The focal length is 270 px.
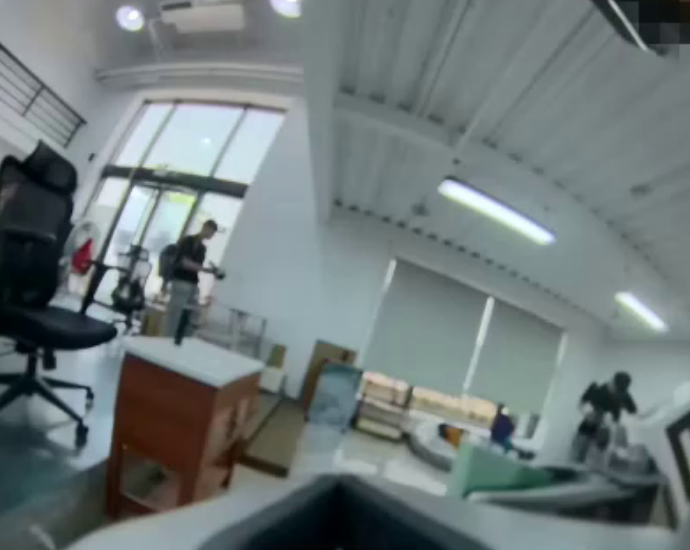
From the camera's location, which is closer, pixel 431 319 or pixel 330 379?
pixel 330 379

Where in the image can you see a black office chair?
(34, 300)

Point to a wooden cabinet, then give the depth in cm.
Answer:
[177, 423], 66.6 cm

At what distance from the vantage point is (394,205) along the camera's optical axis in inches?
138.04

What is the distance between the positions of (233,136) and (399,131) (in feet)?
11.637

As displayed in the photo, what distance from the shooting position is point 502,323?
4051 millimetres

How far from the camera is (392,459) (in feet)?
7.921

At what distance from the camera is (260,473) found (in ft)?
4.282

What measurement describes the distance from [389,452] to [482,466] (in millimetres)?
3140

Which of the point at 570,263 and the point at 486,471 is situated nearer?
the point at 486,471

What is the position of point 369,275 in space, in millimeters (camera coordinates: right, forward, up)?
(352, 3832, -7)

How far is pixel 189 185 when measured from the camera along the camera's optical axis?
13.468 ft

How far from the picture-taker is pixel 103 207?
388.9cm

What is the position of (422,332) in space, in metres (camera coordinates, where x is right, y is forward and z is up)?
(1.158, 3.793, -0.818)

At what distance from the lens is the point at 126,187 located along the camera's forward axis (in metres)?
4.002

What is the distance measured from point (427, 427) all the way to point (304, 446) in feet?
6.645

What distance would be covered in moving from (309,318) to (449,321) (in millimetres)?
2106

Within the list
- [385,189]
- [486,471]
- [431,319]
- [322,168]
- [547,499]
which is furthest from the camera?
[431,319]

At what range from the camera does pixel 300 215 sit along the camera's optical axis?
12.752 feet
